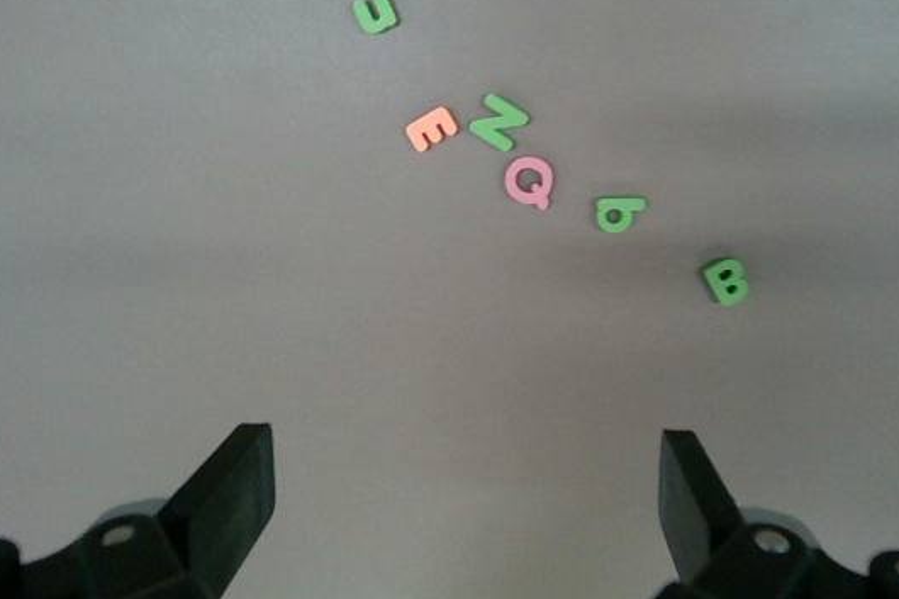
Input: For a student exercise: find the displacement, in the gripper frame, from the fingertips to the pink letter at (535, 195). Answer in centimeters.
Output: right 2.8 centimetres, then up 4.8 centimetres, then forward 29.5 centimetres
